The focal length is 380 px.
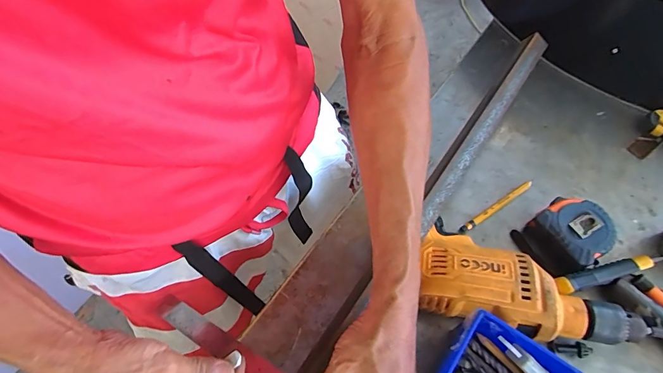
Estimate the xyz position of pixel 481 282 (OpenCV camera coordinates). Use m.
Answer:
(0.155, 0.100, 0.395)

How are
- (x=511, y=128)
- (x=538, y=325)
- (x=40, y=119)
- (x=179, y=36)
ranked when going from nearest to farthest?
(x=40, y=119) → (x=179, y=36) → (x=538, y=325) → (x=511, y=128)

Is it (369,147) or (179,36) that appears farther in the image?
(369,147)

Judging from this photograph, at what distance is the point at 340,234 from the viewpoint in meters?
0.49

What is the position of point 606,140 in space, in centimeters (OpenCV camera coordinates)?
(40.6, -6.8, 56.2)

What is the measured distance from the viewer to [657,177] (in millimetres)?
525

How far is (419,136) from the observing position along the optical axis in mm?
323

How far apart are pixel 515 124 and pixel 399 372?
43.1 centimetres

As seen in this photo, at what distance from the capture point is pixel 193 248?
0.39 metres

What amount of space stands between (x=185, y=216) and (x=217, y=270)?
127 millimetres

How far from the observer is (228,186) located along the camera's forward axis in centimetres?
32.2

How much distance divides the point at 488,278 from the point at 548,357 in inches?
3.57

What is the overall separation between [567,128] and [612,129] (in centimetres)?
6.4

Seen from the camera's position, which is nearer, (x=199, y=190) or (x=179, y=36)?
(x=179, y=36)

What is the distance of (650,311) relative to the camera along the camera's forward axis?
0.41m

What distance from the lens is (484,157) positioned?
1.810ft

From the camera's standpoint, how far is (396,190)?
0.32 meters

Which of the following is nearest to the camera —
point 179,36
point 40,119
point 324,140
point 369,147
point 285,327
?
point 40,119

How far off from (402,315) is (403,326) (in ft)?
0.03

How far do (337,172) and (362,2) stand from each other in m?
0.29

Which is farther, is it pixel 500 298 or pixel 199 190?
pixel 500 298

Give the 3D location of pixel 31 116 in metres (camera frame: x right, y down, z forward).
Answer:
(-0.145, -0.034, 0.184)

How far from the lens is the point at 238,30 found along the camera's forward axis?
279mm
